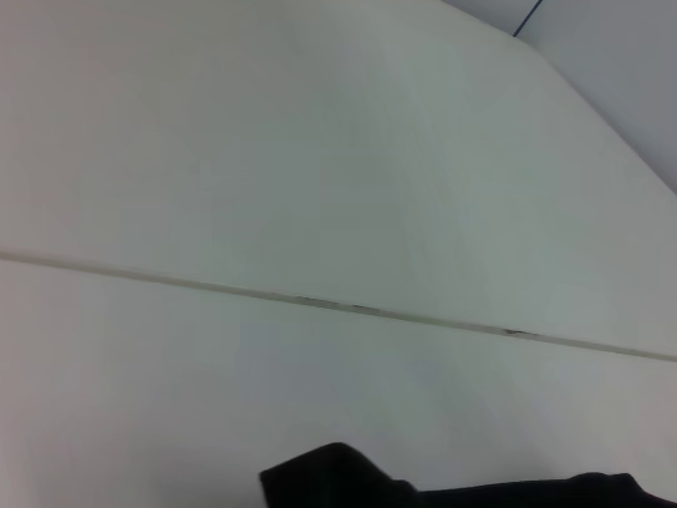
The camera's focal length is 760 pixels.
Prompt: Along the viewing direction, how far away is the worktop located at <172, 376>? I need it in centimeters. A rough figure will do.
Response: Depth: 26 centimeters.

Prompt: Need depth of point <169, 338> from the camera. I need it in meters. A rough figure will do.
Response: It's roughly 0.27 meters from the lens.

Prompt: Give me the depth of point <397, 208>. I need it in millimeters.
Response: I'd say 445 millimeters.

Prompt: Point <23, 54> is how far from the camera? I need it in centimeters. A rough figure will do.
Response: About 35 centimeters from the camera.

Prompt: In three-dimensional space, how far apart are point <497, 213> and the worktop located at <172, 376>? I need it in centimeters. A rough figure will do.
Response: Around 32 centimeters, point to point.

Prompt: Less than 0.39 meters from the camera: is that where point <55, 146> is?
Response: yep

